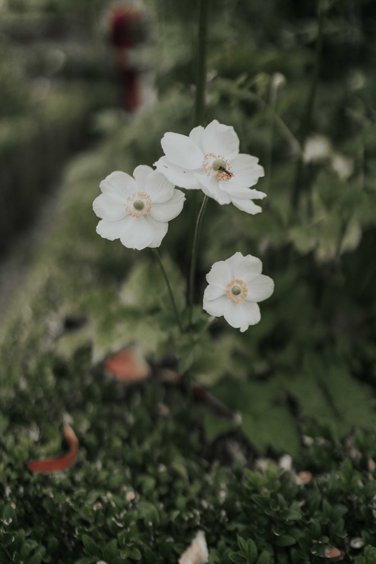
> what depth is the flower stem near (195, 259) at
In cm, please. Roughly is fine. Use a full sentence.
The depth at the flower stem near (195, 259) is 37 centimetres.
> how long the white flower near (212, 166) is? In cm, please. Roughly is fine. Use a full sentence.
Lengthwise, the white flower near (212, 166) comes in at around 7 centimetres.
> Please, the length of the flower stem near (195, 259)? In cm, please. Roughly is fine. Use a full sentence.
Based on the photo, the length of the flower stem near (195, 259) is estimated at 9 centimetres.
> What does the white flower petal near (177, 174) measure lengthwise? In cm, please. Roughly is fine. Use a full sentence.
The real-world length of the white flower petal near (177, 174) comes to approximately 3 centimetres.
